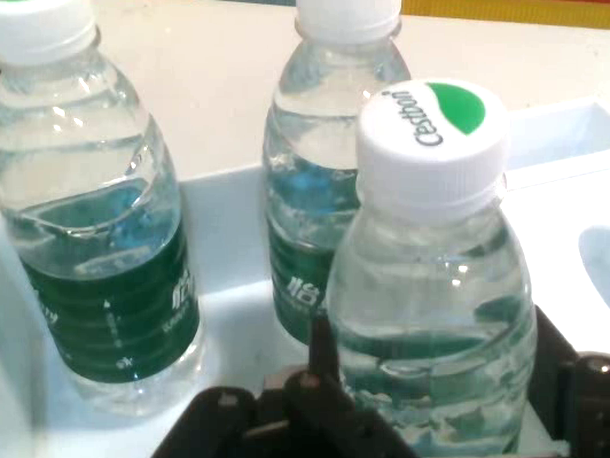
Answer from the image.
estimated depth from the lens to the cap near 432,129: 141 mm
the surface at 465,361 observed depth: 155 mm
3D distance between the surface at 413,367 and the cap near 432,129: 54 mm
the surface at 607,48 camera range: 554 mm
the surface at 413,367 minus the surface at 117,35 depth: -415 mm
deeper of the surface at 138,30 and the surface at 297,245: The surface at 138,30
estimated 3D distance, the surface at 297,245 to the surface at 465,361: 110 mm
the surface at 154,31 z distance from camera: 578 mm
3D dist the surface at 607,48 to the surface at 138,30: 380 mm
